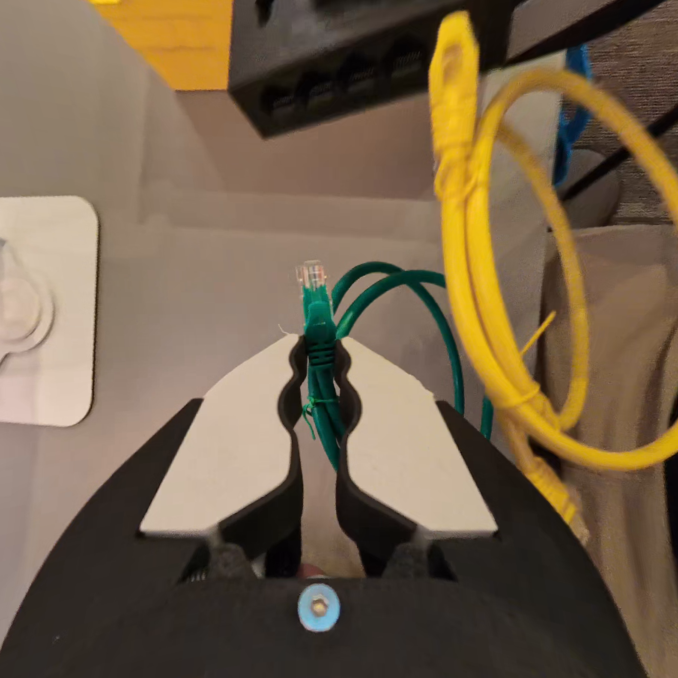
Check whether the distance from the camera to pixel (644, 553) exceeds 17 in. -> No
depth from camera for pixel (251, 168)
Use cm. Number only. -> 33.0
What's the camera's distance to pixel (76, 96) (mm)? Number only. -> 351
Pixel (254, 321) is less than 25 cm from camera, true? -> No
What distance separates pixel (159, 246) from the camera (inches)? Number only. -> 13.1
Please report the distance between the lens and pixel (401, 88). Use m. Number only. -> 0.117
